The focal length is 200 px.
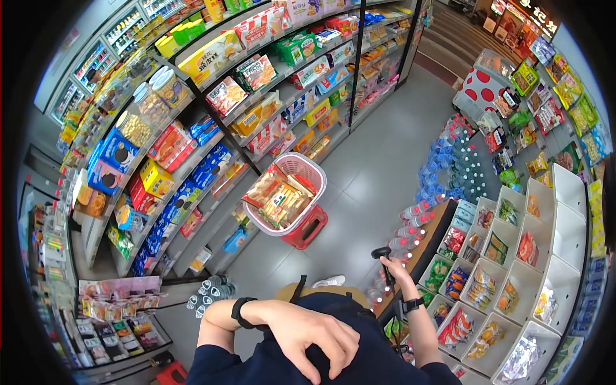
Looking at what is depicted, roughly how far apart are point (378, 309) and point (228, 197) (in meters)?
1.191

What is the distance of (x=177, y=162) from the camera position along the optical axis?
60.1 centimetres

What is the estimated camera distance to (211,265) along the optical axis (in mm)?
1302

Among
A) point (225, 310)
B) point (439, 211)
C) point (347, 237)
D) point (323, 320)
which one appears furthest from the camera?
point (347, 237)

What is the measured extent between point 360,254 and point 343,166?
81.7cm

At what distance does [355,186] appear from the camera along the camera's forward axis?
5.924 feet

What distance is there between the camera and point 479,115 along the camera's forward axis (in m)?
1.643

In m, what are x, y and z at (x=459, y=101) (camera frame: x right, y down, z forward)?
(1.680, -1.196, 1.674)

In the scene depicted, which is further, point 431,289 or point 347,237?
point 347,237

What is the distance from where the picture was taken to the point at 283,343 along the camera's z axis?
221 mm

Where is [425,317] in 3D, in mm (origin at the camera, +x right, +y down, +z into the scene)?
(310, 338, 440)

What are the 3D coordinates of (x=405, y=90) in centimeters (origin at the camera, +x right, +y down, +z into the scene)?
(105.0, -134.0, 194.1)

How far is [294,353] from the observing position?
0.692 feet

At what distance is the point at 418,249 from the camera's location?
123.3 cm

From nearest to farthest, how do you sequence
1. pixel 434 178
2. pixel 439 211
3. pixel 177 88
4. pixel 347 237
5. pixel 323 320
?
pixel 323 320 < pixel 177 88 < pixel 439 211 < pixel 434 178 < pixel 347 237

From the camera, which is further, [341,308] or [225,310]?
[341,308]

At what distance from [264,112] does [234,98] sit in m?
0.184

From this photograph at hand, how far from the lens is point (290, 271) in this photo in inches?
61.33

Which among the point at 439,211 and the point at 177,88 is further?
the point at 439,211

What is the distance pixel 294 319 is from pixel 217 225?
99.8cm

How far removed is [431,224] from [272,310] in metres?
1.338

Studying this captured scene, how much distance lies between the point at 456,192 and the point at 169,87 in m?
1.971

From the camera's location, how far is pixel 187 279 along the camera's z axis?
110.9 cm
